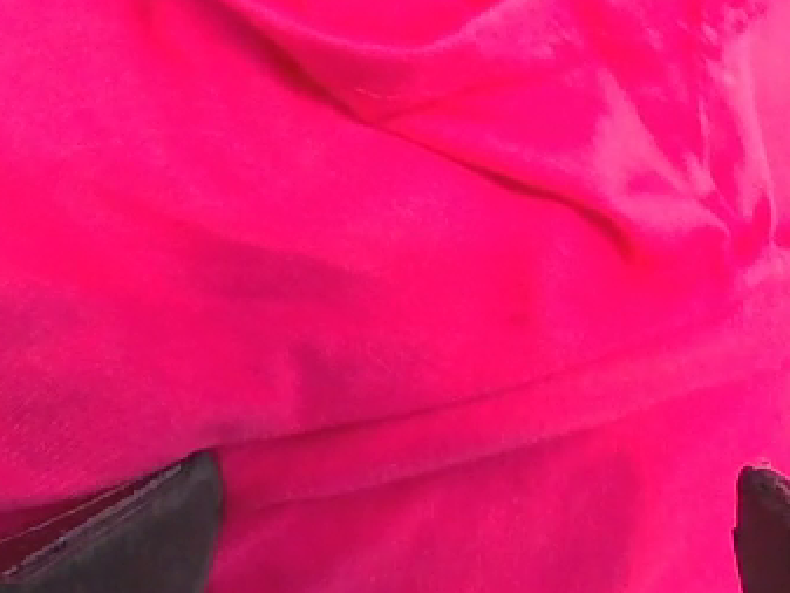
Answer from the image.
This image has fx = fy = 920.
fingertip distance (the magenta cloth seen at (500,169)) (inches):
2.1
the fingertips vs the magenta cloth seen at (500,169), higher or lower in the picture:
lower
